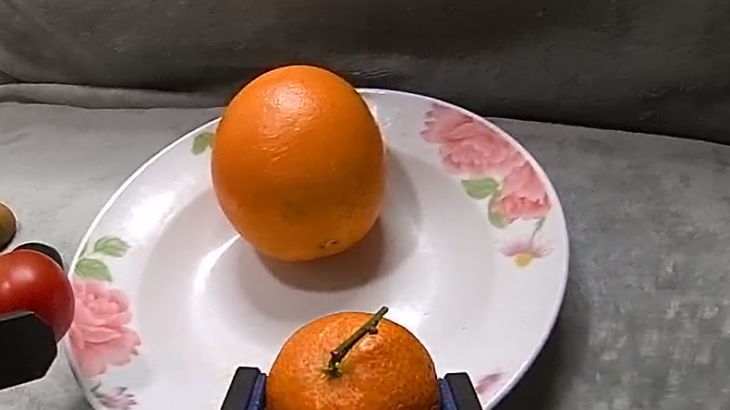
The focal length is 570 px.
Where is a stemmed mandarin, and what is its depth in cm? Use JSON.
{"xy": [351, 397], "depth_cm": 10.4}
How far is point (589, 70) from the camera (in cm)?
24.4
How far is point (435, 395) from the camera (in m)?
0.112
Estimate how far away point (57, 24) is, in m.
0.315
